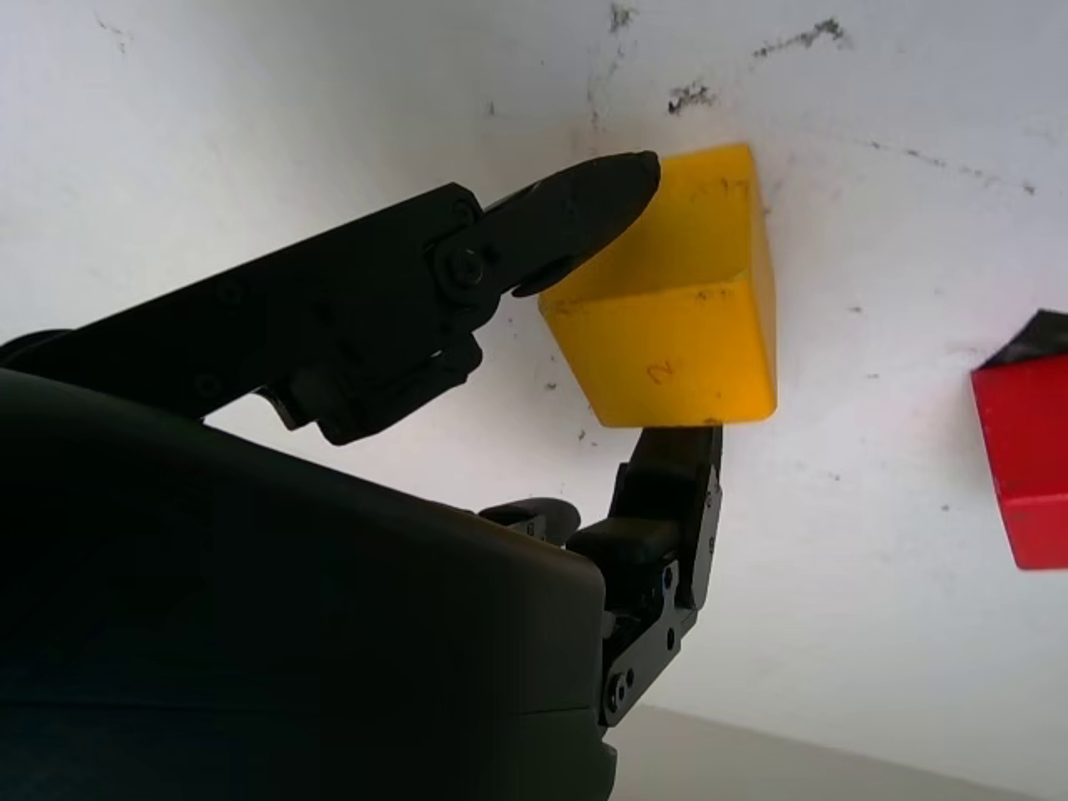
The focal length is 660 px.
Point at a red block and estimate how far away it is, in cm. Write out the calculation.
Position in the image: (1022, 399)
Edges: (1020, 362), (1020, 568)
Span in pixels = 568 - 362 = 206 px
Real span ≈ 6.1 cm
Depth = focal length * real span / span in pixels = 660 * 6.1 / 206 = 19.5 cm
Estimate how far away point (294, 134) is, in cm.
18.0
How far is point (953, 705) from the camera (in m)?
0.47
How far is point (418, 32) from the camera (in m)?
0.15
